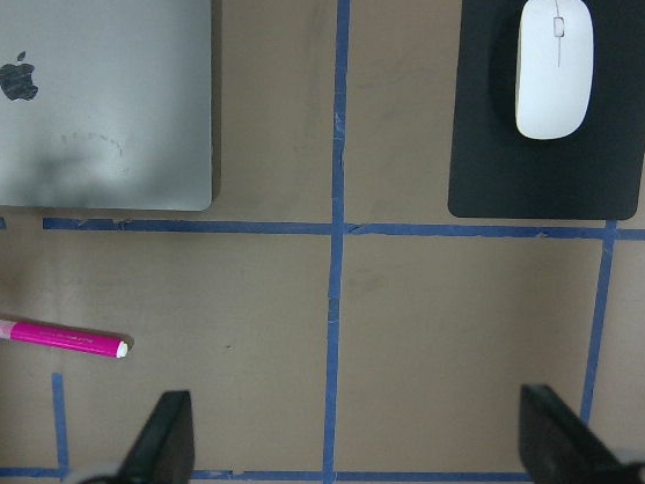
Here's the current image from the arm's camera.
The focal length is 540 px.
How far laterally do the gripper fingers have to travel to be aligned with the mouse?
right by 17.1 cm

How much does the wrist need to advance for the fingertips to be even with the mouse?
26.7 cm

